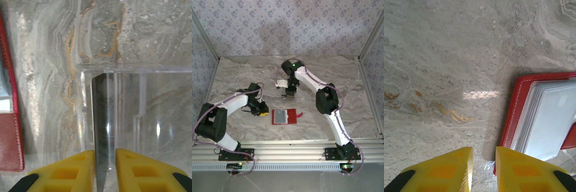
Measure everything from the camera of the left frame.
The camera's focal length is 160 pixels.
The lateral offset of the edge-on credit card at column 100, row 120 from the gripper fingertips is 3 millimetres to the left.
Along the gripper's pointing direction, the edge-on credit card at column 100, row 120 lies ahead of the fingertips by 49 millimetres.
